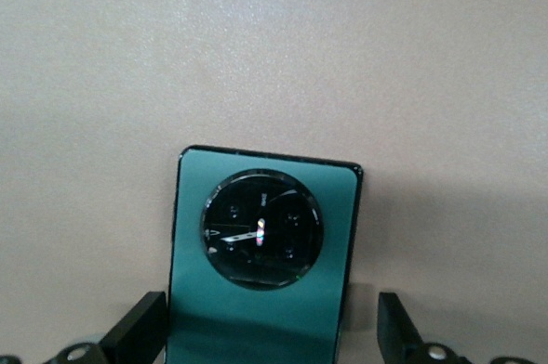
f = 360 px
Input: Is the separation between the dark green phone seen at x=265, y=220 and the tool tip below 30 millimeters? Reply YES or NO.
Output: NO
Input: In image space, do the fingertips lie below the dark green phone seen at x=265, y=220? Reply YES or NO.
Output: YES
